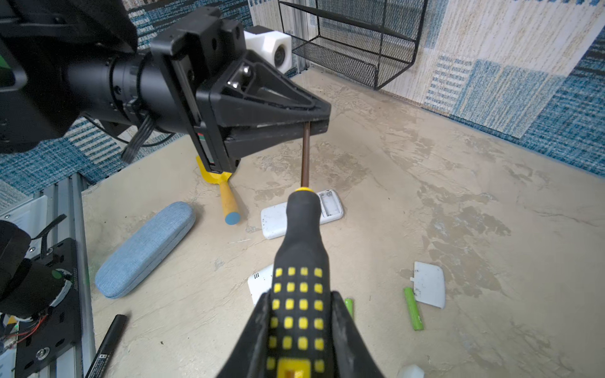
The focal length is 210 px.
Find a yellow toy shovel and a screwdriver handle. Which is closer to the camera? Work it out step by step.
Yellow toy shovel: pixel (225, 192), depth ≈ 39.0 cm
Screwdriver handle: pixel (299, 351), depth ≈ 6.2 cm
Depths: 6.2 < 39.0
Answer: screwdriver handle
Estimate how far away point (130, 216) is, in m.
0.418
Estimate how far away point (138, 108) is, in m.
0.151
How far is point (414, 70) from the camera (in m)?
0.508
